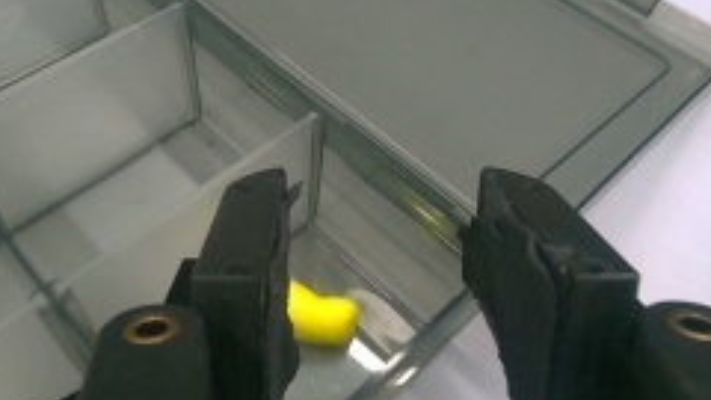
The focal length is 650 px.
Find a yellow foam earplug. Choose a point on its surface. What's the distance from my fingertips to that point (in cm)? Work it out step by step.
Where the fingertips would meet: pixel (378, 230), depth ~ 11.2 cm
Yellow foam earplug: pixel (321, 315), depth ~ 14.1 cm
Ahead = object depth - fingertip depth = 14.1 - 11.2 = 2.9 cm
Right of the fingertips ~ -1.0 cm
Down from the fingertips ~ 2.1 cm
Straight-line distance = sqrt(ahead**2 + right**2 + down**2) = sqrt(2.9**2 + (-1.0)**2 + 2.1**2) = 3.7 cm
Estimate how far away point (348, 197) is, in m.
0.170
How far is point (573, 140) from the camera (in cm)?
18.5
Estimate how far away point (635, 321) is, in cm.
7.0
